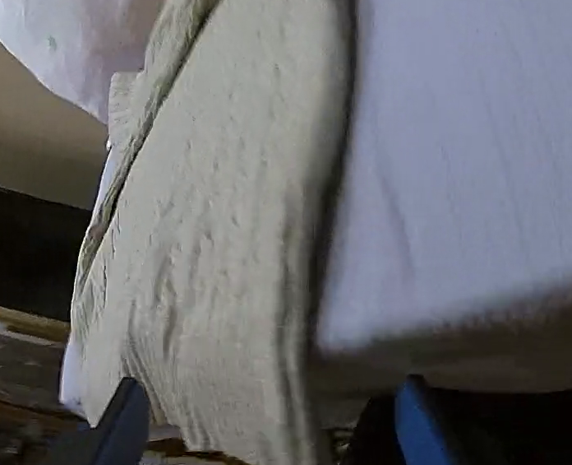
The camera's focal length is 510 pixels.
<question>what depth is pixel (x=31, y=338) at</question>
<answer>267.8cm</answer>
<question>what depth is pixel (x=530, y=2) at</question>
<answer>9.8cm</answer>
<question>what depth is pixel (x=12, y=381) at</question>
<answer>260.5cm</answer>
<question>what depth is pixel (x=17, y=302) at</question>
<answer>179.1cm</answer>
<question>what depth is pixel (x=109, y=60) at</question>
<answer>60.7cm</answer>
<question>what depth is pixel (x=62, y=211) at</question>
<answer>112.5cm</answer>
